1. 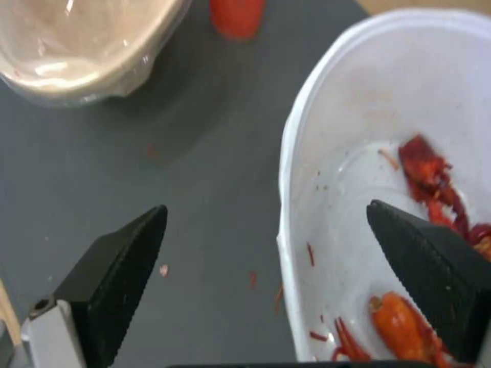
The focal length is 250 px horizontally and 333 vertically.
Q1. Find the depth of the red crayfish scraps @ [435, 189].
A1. Approximately 20.8 cm

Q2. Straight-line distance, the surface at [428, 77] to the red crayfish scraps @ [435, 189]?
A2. Approximately 7.0 cm

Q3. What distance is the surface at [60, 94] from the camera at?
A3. Approximately 14.9 cm

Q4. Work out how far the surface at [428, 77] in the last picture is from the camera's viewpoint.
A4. Approximately 19.1 cm

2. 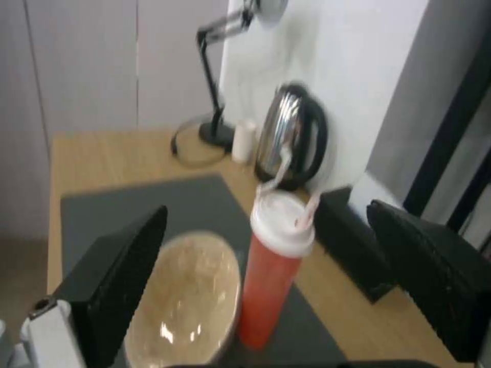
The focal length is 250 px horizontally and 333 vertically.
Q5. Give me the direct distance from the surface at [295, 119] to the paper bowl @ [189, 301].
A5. Approximately 46.2 cm

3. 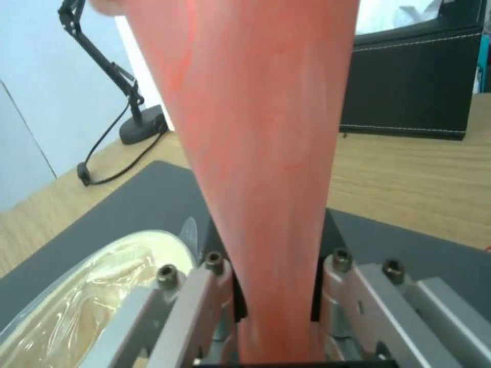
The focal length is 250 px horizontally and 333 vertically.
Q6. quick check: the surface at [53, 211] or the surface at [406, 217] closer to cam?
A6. The surface at [406, 217]

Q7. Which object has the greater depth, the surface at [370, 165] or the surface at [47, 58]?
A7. The surface at [47, 58]

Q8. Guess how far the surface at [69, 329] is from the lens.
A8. Approximately 16.6 cm

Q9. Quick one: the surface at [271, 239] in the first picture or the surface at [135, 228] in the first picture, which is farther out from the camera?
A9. The surface at [271, 239] in the first picture

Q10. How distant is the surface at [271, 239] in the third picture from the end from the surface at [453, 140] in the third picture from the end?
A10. Approximately 17.0 cm

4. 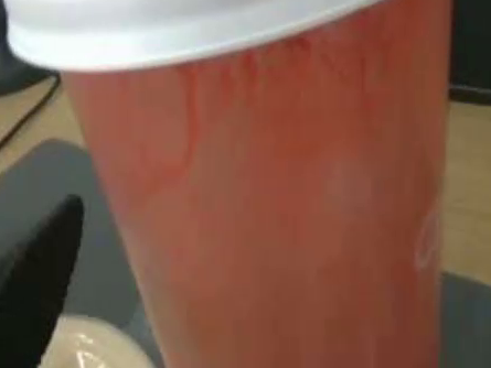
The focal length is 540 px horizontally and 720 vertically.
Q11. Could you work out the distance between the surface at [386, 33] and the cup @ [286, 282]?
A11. Approximately 3.4 cm

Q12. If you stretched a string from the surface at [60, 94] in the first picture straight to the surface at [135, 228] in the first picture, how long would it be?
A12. Approximately 10.4 cm

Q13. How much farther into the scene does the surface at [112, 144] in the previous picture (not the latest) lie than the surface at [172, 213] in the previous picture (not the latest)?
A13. Approximately 32.7 cm

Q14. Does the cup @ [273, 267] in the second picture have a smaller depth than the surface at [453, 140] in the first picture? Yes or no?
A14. No

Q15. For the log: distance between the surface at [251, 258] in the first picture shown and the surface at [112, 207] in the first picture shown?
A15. Approximately 11.2 cm

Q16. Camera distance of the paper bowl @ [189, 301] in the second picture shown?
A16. Approximately 41.8 cm

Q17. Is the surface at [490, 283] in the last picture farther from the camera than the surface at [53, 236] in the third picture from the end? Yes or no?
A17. No

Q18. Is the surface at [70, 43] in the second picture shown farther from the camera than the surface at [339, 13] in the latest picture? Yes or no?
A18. Yes

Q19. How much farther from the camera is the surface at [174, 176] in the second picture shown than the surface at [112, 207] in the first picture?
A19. 50.3 cm

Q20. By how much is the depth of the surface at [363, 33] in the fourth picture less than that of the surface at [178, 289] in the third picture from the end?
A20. 34.4 cm

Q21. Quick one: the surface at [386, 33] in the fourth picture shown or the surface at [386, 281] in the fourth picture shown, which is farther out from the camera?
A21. The surface at [386, 281] in the fourth picture shown

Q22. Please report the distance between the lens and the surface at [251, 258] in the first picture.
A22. Approximately 19.3 cm

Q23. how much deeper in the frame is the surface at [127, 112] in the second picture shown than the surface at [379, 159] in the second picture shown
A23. Approximately 57.2 cm

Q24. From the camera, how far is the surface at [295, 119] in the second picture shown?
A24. Approximately 69.6 cm

